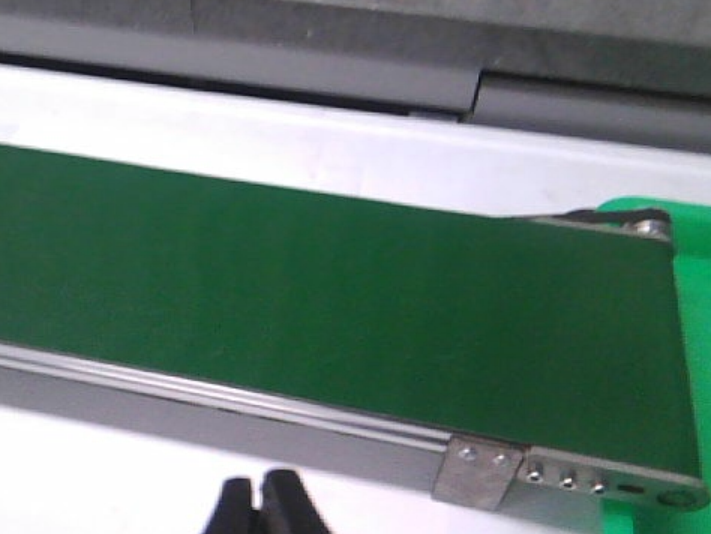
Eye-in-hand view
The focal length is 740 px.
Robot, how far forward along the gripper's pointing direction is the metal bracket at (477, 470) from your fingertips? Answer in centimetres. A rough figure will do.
22

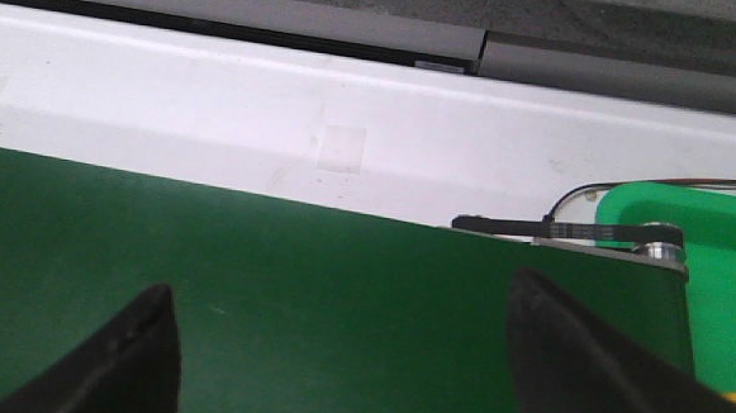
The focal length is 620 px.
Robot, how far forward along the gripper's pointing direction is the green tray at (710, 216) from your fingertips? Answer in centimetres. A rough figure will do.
25

